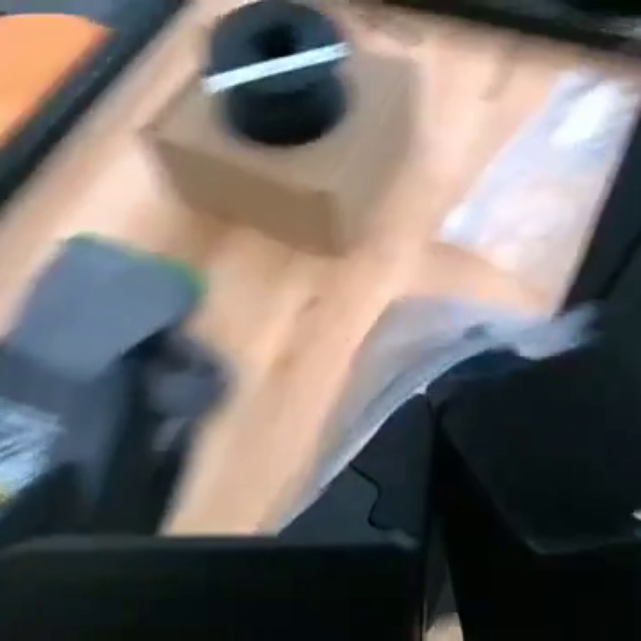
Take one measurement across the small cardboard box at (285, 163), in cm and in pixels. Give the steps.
True span ≈ 13.4 cm
Opposite edges: (177, 185), (411, 138)
Span in the image = sqrt((411 - 177)^2 + (185 - 138)^2) = 239 px
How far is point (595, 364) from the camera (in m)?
0.07
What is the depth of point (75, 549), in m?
0.03
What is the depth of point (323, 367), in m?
0.28
